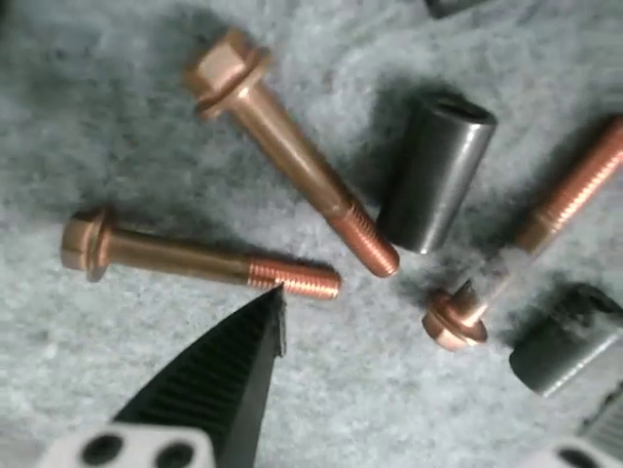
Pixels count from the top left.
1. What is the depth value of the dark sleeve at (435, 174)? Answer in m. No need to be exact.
Around 0.10 meters.
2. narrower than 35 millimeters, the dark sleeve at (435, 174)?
Yes
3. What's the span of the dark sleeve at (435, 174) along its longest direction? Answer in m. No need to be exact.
About 0.04 meters, I think.
